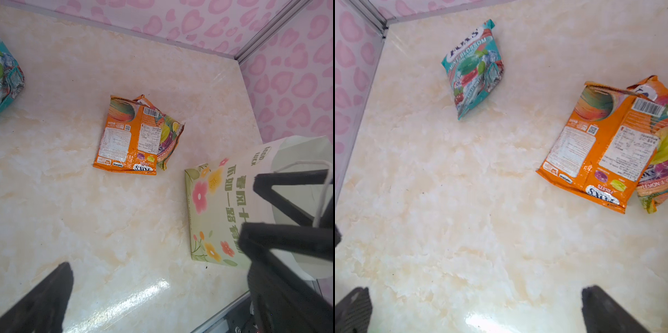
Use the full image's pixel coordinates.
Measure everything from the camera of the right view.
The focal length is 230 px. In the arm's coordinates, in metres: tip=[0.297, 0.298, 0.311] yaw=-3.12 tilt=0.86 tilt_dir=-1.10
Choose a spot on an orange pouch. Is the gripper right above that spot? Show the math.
Orange pouch: pixel (601, 146)
Spot straight below the gripper: (559, 255)
Error right in the image ≈ 0.075 m
Error up in the image ≈ 0.139 m
Image right, in the arm's axes = (cos(yaw), sin(yaw)) = (cos(-3.12), sin(-3.12)) = (-1.000, -0.022)
Image up, in the arm's axes = (-sin(yaw), cos(yaw)) = (0.022, -1.000)
Move = error right × image right + error up × image up = 0.075 × (-1.000, -0.022) + 0.139 × (0.022, -1.000) = (-0.072, -0.141) m
Goal = tip + move = (0.297, 0.298) + (-0.072, -0.141) = (0.225, 0.157) m
Distance to move = √((-0.072)² + (-0.141)²) = 0.158 m
Lined up (within 0.02 m)? 0.158 ≥ 0.02, so no
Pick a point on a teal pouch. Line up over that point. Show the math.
Teal pouch: pixel (473, 67)
Spot straight below the gripper: (559, 255)
Error right in the image ≈ -0.122 m
Error up in the image ≈ 0.327 m
Image right, in the arm's axes = (cos(yaw), sin(yaw)) = (cos(-3.12), sin(-3.12)) = (-1.000, -0.022)
Image up, in the arm's axes = (-sin(yaw), cos(yaw)) = (0.022, -1.000)
Move = error right × image right + error up × image up = -0.122 × (-1.000, -0.022) + 0.327 × (0.022, -1.000) = (0.129, -0.324) m
Goal = tip + move = (0.297, 0.298) + (0.129, -0.324) = (0.426, -0.026) m
Distance to move = √(0.129² + (-0.324)²) = 0.349 m
Lined up already (within 0.02 m)? 0.349 ≥ 0.02, so no
